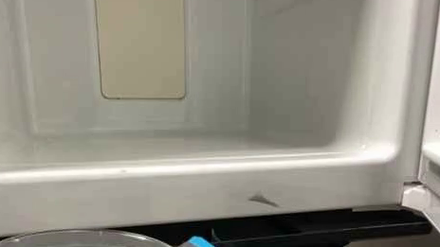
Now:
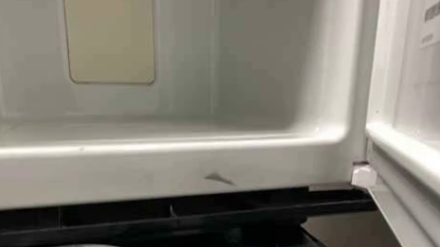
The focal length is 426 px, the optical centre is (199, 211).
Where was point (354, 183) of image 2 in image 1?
[404, 204]
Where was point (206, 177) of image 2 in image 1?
[249, 199]
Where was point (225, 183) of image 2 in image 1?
[268, 204]
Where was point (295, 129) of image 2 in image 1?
[338, 147]
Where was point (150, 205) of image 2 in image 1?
[190, 228]
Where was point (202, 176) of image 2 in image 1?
[245, 198]
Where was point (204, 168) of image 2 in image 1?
[246, 190]
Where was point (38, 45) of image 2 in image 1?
[70, 62]
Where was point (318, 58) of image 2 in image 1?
[364, 73]
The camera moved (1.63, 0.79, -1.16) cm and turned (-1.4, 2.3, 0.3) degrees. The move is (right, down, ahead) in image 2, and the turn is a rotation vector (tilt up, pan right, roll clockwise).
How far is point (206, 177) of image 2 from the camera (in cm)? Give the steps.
In image 1: (249, 199)
Lens distortion: small
With the camera's turn undone = (249, 199) rotated by (1.4, -2.3, -0.3) degrees = (232, 188)
Disparity in x = 232 - 206 = 26 px
Pixels from centre = 232 - 199 = 33 px
Depth = (focal length * move right - pixels from centre * move ahead) / disparity = (426 * 1.63 - 33 * (-1.16)) / 26 = (694.38 - (-38.28)) / 26 = 732.66 / 26 = 28.2 cm
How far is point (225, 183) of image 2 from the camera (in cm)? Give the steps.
In image 1: (268, 204)
Lens distortion: small
With the camera's turn undone = (268, 204) rotated by (1.4, -2.3, -0.3) degrees = (251, 193)
Disparity in x = 251 - 225 = 26 px
Pixels from centre = 251 - 199 = 52 px
Depth = (focal length * move right - pixels from centre * move ahead) / disparity = (426 * 1.63 - 52 * (-1.16)) / 26 = (694.38 - (-60.32)) / 26 = 754.7 / 26 = 29.0 cm
